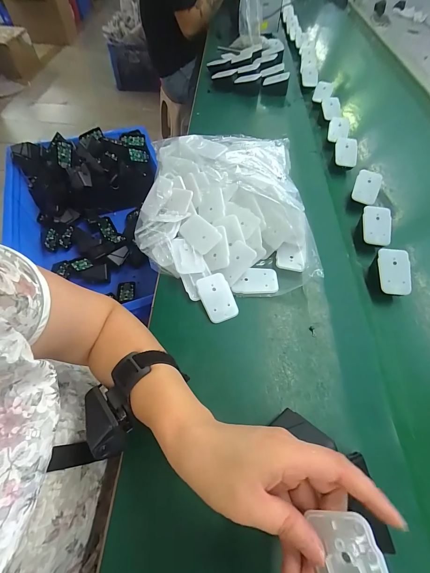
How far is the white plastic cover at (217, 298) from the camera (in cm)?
37.3
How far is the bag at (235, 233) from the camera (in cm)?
43.7
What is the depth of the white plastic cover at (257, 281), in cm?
39.0
